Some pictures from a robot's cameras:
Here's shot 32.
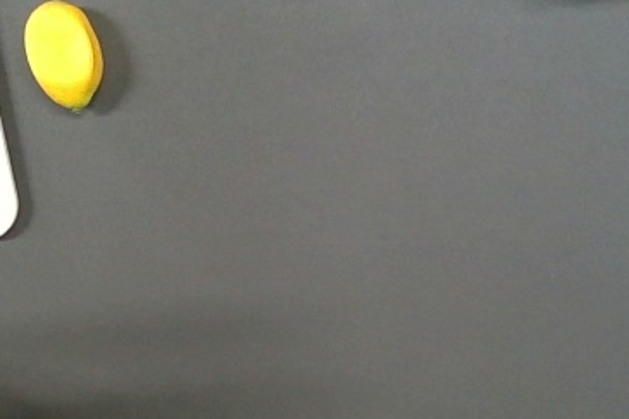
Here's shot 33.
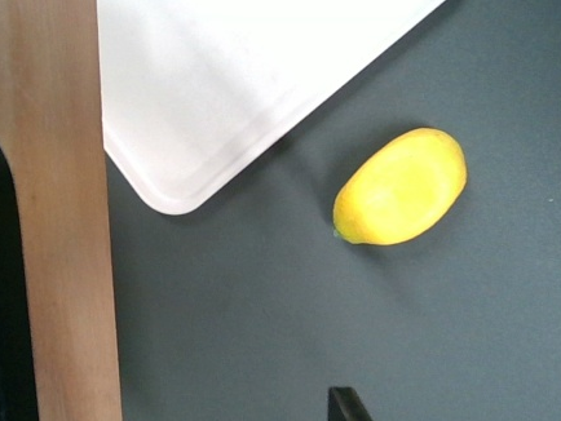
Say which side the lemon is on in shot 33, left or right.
right

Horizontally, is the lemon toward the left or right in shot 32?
left

